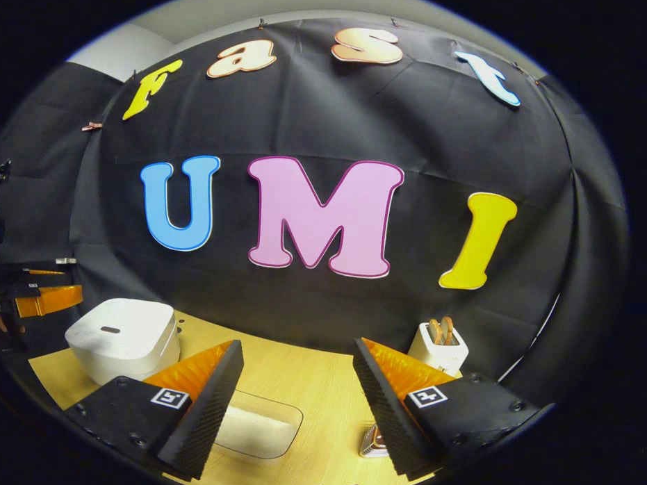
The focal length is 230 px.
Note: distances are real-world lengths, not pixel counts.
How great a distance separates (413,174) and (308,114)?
0.964 feet

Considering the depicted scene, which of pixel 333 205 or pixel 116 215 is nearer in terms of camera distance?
pixel 333 205

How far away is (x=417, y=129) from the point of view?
435 millimetres

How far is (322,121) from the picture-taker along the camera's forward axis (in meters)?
0.455

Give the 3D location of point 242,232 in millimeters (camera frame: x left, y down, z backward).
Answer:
(206, -30, -540)

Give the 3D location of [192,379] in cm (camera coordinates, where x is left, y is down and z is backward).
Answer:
(6.2, 7.8, -7.5)

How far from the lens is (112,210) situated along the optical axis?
57.2 centimetres

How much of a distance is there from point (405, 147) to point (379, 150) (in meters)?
0.065

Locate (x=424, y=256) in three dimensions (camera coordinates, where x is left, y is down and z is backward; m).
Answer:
(-0.253, 0.038, -0.513)

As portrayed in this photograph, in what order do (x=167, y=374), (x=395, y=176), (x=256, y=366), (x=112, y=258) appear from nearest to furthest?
(x=167, y=374)
(x=395, y=176)
(x=256, y=366)
(x=112, y=258)

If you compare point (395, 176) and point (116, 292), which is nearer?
point (395, 176)

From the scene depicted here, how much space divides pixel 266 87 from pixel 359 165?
1.155 ft

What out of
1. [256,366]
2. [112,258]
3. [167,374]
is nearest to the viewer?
[167,374]

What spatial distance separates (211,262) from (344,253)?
1.255ft

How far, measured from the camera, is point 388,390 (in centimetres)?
7.9

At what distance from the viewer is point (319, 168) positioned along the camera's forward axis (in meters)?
0.482

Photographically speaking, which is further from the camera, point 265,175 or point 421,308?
point 421,308

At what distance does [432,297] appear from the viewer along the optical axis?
547 mm

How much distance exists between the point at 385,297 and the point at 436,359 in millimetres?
238

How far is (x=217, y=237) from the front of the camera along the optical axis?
1.812 feet

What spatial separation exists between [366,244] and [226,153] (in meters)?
0.437

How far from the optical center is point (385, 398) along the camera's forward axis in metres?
0.073

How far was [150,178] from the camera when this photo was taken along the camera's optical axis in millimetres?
513
